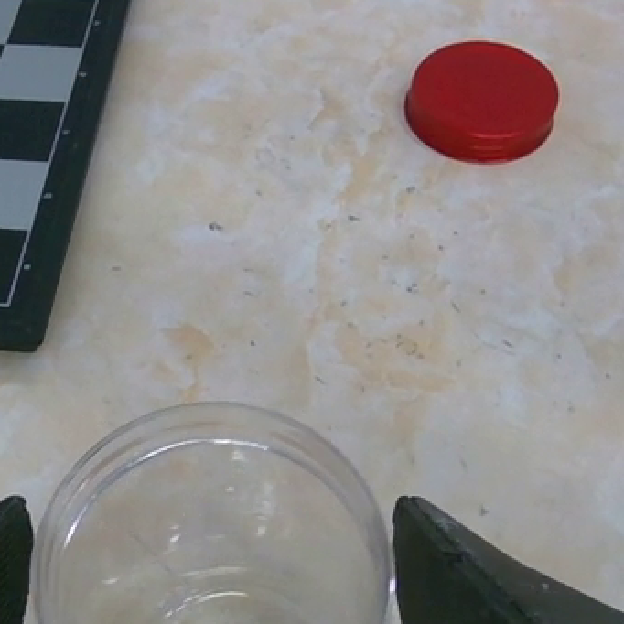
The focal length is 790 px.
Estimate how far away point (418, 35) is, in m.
0.378
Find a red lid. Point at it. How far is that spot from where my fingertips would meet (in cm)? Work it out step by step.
Where the fingertips would meet: at (212, 518), depth ~ 14.9 cm
Red lid: at (482, 101), depth ~ 33.7 cm
Forward = object depth - fingertip depth = 33.7 - 14.9 = 18.8 cm
Right of the fingertips ~ 11.5 cm
Down from the fingertips ~ -15.4 cm
Total distance = sqrt(forward**2 + right**2 + down**2) = sqrt(18.8**2 + 11.5**2 + (-15.4)**2) = 26.9 cm
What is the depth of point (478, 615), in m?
0.101
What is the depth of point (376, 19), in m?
0.386
